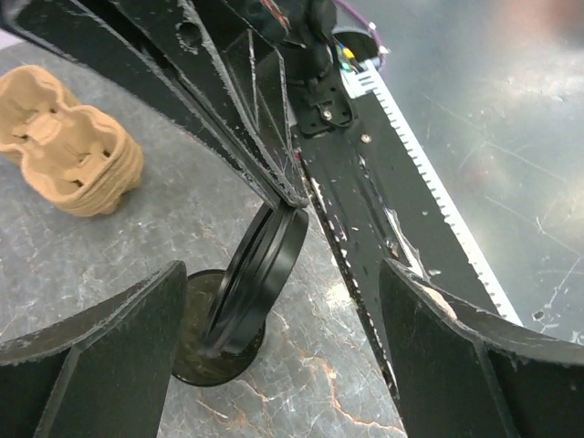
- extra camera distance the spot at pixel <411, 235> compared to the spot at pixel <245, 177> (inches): 9.5
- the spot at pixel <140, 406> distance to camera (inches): 3.9
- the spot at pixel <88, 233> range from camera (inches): 18.0
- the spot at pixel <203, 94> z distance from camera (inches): 5.7
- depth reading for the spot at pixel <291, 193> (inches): 6.5
